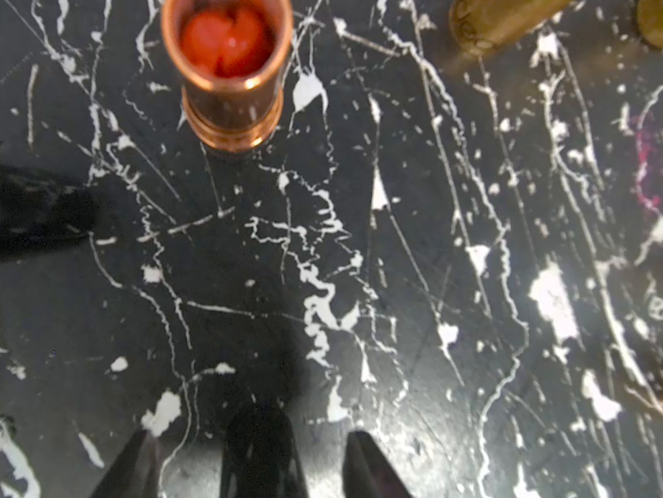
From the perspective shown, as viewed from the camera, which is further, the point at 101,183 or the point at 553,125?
the point at 553,125

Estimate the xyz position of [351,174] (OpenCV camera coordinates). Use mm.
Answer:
(5, -19, 120)

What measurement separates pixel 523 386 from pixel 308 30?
0.109 metres

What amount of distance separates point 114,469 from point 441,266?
0.300ft

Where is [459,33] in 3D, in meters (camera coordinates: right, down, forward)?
(0.034, -0.055, 0.121)

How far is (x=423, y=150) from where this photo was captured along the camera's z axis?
123 mm

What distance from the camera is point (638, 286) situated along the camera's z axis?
0.138 meters

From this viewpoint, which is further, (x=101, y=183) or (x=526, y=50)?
(x=526, y=50)

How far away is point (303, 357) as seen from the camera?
0.395 feet

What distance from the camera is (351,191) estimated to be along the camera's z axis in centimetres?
12.0

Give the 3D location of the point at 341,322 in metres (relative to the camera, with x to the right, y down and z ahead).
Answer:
(0.001, 0.018, 0.122)

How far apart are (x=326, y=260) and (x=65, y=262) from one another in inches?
2.75

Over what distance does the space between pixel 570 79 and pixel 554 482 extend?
104mm

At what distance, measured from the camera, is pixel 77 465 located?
11.0 centimetres

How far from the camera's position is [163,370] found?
0.371 feet

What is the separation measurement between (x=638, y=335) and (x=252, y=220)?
0.111 m

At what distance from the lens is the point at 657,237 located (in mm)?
139

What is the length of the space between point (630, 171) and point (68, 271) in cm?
15.6

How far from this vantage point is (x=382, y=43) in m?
0.119

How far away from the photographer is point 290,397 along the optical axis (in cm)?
12.1
